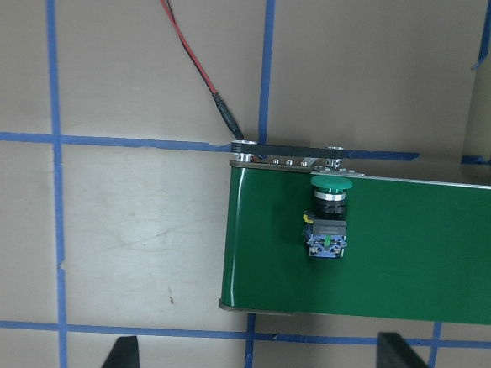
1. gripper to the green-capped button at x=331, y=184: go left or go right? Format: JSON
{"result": "right"}
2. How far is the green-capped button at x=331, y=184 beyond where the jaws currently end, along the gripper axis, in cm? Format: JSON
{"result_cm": 22.1}
